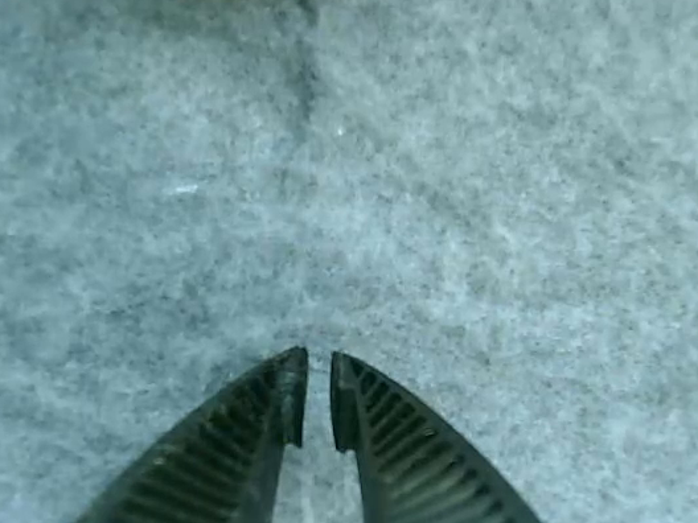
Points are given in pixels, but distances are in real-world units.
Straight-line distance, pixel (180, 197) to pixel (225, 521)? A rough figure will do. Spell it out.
Three inches
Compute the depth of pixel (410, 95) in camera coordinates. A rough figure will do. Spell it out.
Six inches
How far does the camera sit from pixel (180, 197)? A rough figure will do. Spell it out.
Five inches
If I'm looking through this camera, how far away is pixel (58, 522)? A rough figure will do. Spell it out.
Five inches
